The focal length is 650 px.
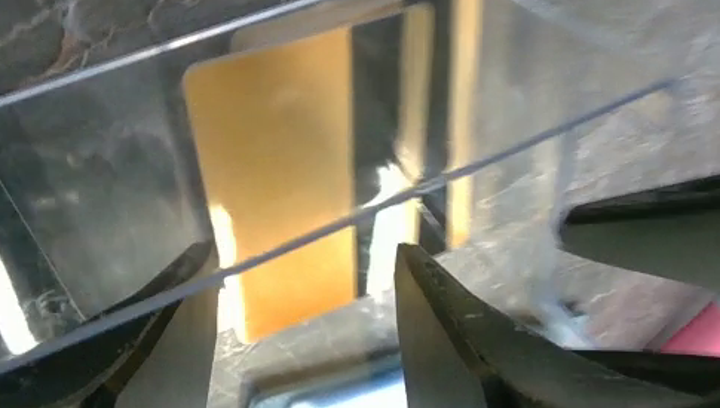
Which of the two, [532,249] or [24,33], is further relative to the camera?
[532,249]

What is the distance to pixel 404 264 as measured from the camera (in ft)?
0.446

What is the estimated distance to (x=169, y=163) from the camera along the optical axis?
0.476 feet

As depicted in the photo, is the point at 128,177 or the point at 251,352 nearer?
the point at 128,177

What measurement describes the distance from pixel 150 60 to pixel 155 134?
1.8cm

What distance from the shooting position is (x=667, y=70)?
21.4 centimetres

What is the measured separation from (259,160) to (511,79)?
0.076m

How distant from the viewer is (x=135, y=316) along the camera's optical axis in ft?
0.320

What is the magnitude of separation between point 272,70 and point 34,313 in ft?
0.274

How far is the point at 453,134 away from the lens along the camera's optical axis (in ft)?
0.609

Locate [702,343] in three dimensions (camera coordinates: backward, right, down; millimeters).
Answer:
(-352, 179, 73)

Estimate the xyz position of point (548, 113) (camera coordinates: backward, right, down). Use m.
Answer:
(-0.200, 0.057, -0.028)

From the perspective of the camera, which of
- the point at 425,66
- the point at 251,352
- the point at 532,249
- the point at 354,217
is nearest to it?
the point at 425,66

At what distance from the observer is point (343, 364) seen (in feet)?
0.775

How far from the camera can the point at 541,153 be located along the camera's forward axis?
0.210 meters

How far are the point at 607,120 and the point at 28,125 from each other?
175mm

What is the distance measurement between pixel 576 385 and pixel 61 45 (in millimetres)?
103

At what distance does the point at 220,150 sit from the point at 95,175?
28 millimetres

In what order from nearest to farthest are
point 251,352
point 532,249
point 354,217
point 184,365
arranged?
point 184,365 < point 354,217 < point 251,352 < point 532,249

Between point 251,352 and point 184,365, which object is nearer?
point 184,365

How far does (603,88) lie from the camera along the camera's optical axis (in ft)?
0.669

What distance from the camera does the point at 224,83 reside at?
0.450 feet

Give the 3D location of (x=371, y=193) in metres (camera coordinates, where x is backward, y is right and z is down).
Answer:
(-0.183, 0.003, -0.003)
